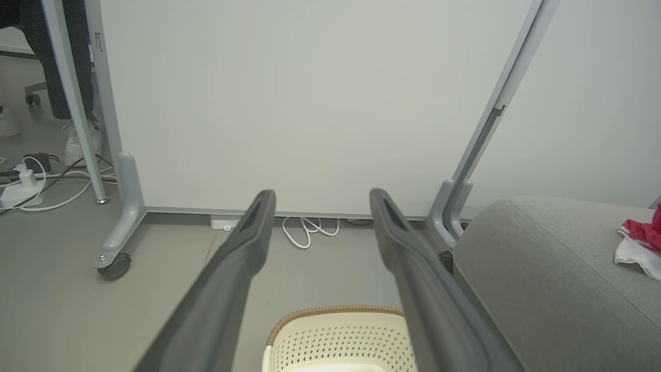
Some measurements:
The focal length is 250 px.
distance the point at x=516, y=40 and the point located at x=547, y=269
23 inches
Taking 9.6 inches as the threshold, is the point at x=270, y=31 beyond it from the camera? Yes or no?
Yes
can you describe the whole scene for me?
a two-fingered gripper points into a room with a grey floor, where a large white board on a wheeled frame stands ahead. a light basket sits at the bottom, and a grey upholstered piece with red and white cloth on it is on the right. on the left there are cables and part of a person's legs.
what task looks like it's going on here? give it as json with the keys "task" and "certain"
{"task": "possibly picking up cloths and putting them in a basket", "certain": false}
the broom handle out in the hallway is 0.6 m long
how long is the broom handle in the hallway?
0.6 m long
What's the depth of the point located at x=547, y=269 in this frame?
18 inches
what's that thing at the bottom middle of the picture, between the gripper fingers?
it's a cream-coloured plastic basket with small holes and a tan rim.
